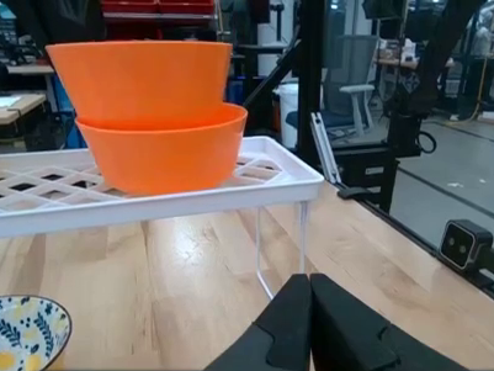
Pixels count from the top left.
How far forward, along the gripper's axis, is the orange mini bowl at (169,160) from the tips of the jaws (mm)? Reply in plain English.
Still 145 mm.
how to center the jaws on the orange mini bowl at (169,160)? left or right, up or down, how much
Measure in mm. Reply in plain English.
75 mm left and 10 mm up.
